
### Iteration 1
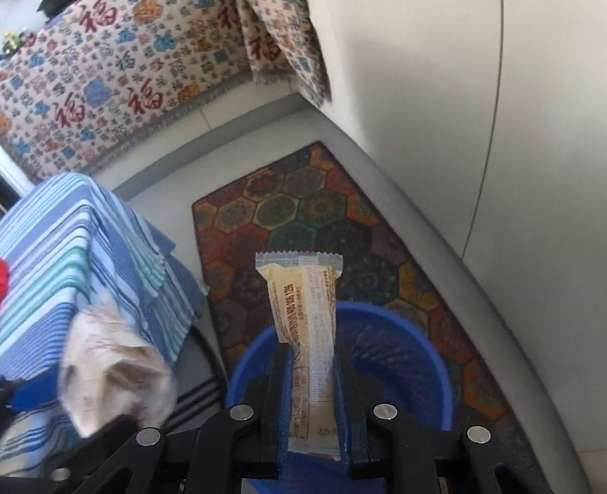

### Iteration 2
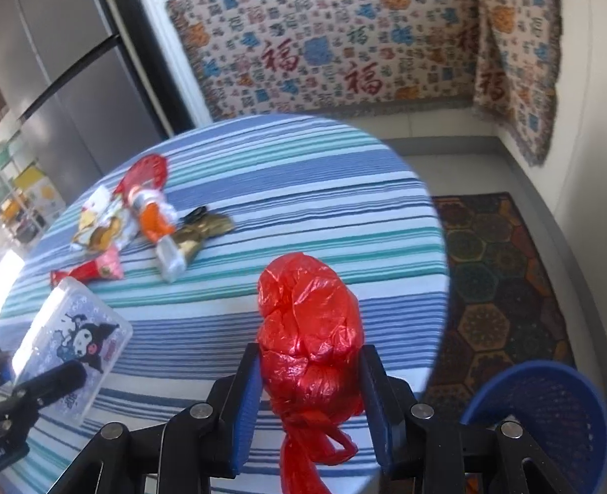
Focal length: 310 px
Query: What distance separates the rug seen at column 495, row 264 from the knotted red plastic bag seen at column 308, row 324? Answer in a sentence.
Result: Taking depth into account, the rug seen at column 495, row 264 and the knotted red plastic bag seen at column 308, row 324 are 77cm apart.
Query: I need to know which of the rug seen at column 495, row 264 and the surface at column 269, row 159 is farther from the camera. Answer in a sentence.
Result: Between the rug seen at column 495, row 264 and the surface at column 269, row 159, the object deeper in the scene is the rug seen at column 495, row 264.
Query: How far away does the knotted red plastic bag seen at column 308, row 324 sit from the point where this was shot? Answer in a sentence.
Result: From the viewpoint of this photo, the knotted red plastic bag seen at column 308, row 324 is 11cm away.
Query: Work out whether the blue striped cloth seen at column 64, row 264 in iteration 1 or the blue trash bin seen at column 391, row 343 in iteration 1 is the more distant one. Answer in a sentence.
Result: From the camera's viewpoint, the farther of the blue striped cloth seen at column 64, row 264 in iteration 1 and the blue trash bin seen at column 391, row 343 in iteration 1 is the blue trash bin.
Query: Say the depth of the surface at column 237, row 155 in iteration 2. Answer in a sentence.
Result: The distance from the camera to the surface at column 237, row 155 in iteration 2 is 40cm.
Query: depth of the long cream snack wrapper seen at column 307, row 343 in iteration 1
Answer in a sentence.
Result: The long cream snack wrapper seen at column 307, row 343 in iteration 1 appears at a camera distance of 12cm.
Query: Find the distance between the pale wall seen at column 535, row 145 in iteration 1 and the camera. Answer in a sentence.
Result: The pale wall seen at column 535, row 145 in iteration 1 sits 24cm from the camera.
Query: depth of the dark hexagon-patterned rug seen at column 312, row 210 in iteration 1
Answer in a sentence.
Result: The dark hexagon-patterned rug seen at column 312, row 210 in iteration 1 has a depth from the camera of 81cm.
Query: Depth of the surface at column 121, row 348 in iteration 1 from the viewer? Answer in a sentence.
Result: The camera's distance to the surface at column 121, row 348 in iteration 1 comes out to 15cm.
